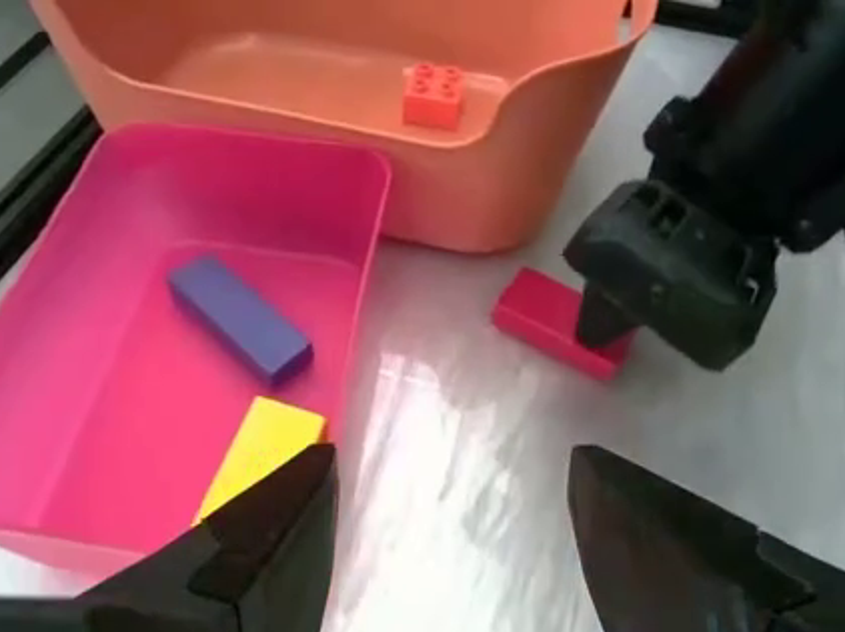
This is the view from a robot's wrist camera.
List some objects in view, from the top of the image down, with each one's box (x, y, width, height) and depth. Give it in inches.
1. orange plastic bin: [32, 0, 625, 252], 9.0 in
2. red block: [402, 64, 63, 66], 14.7 in
3. blue block: [166, 256, 146, 130], 11.1 in
4. yellow block: [194, 396, 130, 128], 9.2 in

